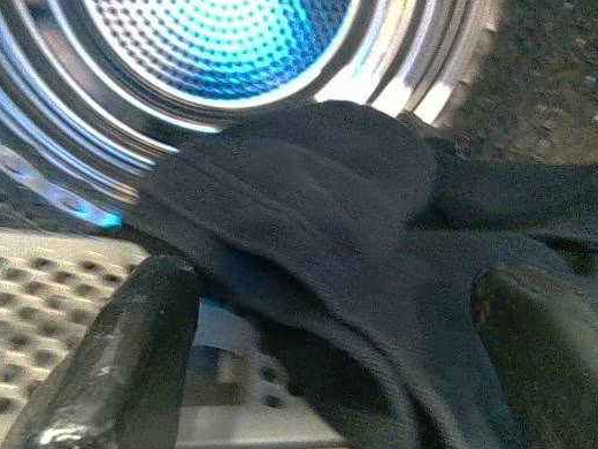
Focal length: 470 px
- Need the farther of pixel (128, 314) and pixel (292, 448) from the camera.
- Pixel (292, 448).
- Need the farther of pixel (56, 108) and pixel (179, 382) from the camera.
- Pixel (56, 108).
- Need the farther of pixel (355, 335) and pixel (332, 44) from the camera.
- Pixel (332, 44).
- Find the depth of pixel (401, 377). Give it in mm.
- 93 millimeters.
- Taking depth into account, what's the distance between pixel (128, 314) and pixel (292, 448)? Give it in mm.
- 61 millimeters.
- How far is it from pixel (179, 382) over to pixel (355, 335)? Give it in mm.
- 41 millimeters.
